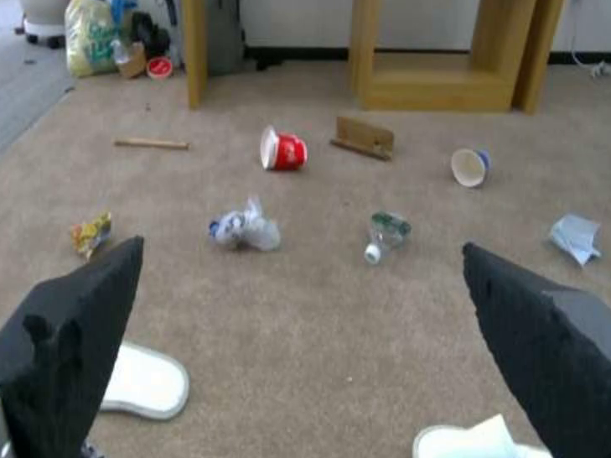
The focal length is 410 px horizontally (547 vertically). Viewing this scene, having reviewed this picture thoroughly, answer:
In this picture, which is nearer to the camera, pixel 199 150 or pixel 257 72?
pixel 199 150

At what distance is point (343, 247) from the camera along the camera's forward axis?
3.100ft

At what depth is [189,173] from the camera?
1.176 m

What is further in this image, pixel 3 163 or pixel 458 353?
pixel 3 163

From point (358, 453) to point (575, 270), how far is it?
64.5 cm

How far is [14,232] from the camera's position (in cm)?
91.4

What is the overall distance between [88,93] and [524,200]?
5.278 feet

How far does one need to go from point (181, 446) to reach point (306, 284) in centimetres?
36.4

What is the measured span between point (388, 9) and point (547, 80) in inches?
30.42

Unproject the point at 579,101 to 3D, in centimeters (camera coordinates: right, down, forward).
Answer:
(112.5, -39.0, 179.3)

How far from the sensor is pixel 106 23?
178.1cm

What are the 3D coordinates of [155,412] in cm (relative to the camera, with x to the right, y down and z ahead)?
(-22.8, 20.9, 59.1)

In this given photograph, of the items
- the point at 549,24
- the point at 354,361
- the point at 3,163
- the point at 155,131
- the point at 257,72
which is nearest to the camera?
the point at 354,361

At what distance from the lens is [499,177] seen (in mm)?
1251

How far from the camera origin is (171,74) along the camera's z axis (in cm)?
183.9

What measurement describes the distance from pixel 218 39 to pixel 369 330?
4.744ft

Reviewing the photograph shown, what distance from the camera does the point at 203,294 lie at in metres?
0.800

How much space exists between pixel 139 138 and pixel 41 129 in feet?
1.296

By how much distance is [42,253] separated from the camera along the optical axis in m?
0.862

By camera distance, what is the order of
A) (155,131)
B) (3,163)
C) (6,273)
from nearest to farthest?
(6,273)
(3,163)
(155,131)

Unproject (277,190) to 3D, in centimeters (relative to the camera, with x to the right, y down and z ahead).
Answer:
(-7.9, -7.7, 111.9)

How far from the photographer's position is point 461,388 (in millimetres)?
678

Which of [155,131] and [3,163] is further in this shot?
[155,131]
